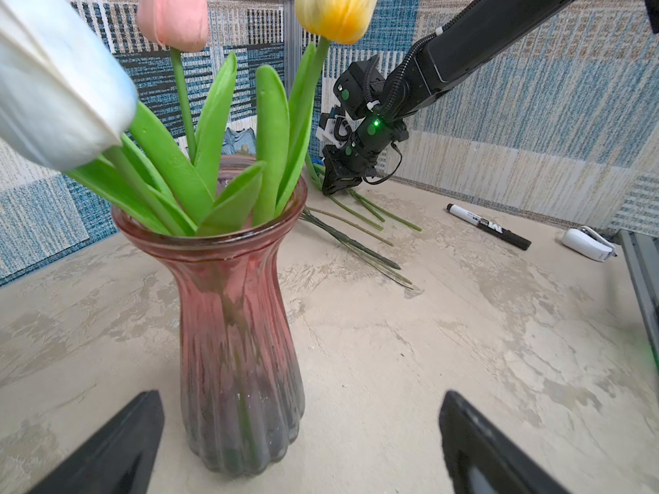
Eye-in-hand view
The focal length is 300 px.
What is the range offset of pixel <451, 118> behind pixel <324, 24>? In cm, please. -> 52.5 centimetres
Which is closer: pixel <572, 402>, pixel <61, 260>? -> Pixel <572, 402>
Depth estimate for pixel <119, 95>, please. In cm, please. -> 7.5 centimetres
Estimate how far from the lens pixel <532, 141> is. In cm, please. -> 59.1 centimetres
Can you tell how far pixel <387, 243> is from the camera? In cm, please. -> 51.2 centimetres
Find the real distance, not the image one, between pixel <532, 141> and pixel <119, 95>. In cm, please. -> 68.6 centimetres
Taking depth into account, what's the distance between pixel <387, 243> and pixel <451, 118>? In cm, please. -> 31.9 centimetres
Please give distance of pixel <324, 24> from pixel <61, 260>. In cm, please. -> 50.0 centimetres
